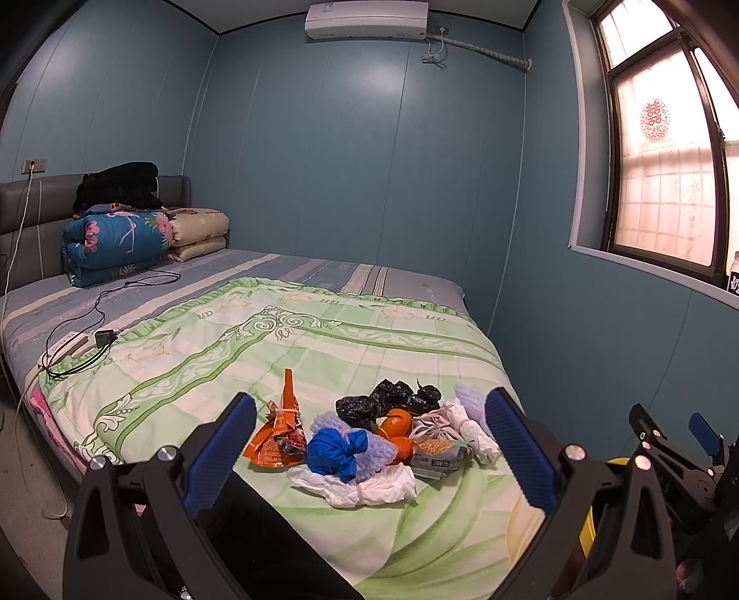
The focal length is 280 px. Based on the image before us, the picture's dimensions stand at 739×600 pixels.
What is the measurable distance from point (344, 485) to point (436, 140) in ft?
6.309

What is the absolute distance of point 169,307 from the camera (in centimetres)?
82.3

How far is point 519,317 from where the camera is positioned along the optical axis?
4.584 ft

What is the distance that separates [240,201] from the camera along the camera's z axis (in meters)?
1.927

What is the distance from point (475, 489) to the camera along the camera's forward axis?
0.299m

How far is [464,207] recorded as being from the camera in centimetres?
168.9

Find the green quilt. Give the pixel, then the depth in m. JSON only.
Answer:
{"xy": [259, 351], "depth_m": 0.601}

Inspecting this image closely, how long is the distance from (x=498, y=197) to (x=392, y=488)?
184.3 centimetres

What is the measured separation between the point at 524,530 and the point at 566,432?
2.278 feet

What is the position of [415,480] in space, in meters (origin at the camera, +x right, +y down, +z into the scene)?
(0.060, 0.217, 0.321)

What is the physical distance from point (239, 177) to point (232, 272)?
102.2cm

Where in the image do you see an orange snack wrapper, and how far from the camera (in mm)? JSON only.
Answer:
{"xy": [280, 432], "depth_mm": 316}

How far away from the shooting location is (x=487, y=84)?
1.359m

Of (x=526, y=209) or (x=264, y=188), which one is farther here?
(x=264, y=188)

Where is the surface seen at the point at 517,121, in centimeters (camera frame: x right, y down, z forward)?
(101.6, -132.0, 141.1)

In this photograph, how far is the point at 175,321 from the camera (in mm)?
655

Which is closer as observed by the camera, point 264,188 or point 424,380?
point 424,380

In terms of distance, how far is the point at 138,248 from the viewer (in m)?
1.080

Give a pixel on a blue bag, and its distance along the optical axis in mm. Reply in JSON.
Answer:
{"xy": [335, 455], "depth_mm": 288}

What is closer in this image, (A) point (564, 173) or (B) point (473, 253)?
(A) point (564, 173)
